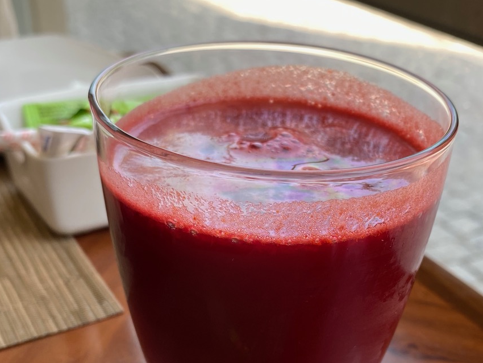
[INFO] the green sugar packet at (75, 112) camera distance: 41.2 centimeters.
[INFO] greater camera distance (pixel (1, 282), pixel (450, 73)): Pixel (450, 73).
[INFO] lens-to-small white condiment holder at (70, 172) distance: 36.8 centimeters.
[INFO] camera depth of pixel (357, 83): 29.7 centimeters.
